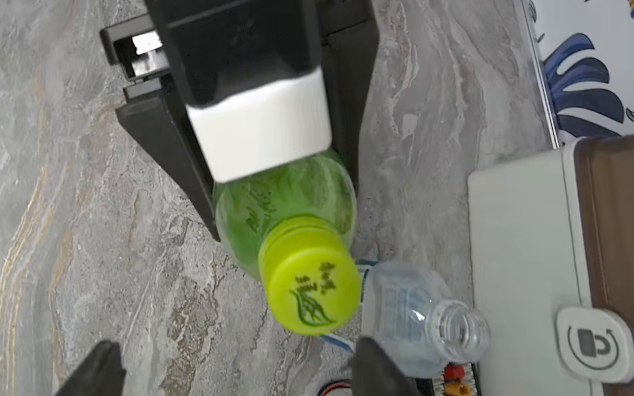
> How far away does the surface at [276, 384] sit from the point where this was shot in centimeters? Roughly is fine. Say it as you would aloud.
Forty centimetres.
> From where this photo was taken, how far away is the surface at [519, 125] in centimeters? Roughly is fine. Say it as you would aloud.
Sixty-one centimetres.
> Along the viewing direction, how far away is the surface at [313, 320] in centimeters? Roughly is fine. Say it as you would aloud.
Fourteen centimetres.
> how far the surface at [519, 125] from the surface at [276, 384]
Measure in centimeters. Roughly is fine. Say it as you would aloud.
Forty-five centimetres.
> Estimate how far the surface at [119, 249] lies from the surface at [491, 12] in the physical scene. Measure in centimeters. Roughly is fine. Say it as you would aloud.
Fifty-nine centimetres.
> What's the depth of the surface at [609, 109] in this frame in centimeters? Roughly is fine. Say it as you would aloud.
Sixty centimetres.
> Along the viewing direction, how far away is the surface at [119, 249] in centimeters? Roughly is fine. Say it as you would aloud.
Thirty-four centimetres.
